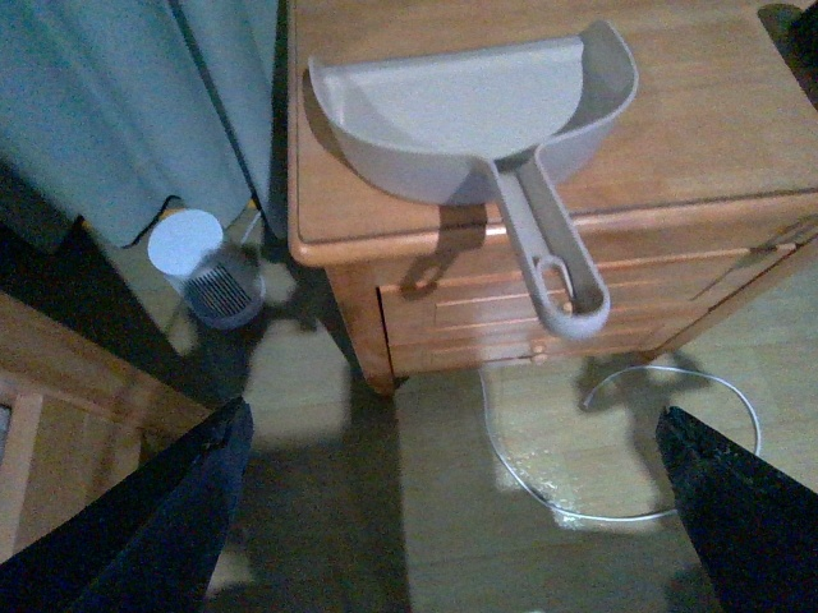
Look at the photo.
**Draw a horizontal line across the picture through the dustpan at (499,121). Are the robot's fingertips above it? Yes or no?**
No.

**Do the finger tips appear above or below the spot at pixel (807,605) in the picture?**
Above.

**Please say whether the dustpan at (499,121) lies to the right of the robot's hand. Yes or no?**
Yes.

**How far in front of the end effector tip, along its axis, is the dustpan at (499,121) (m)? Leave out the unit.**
0.329

